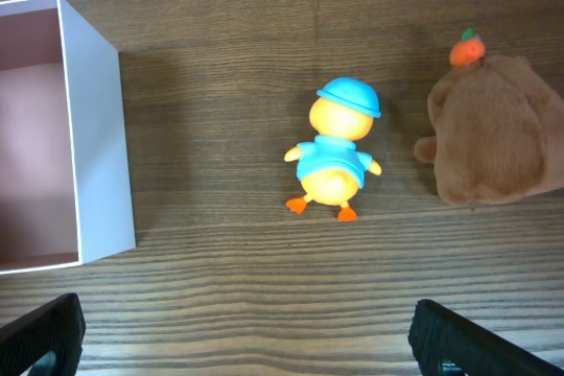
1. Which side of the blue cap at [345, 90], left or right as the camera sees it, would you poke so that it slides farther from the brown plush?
Right.
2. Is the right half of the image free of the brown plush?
No.
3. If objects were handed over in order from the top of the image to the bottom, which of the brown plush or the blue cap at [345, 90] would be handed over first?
The blue cap.
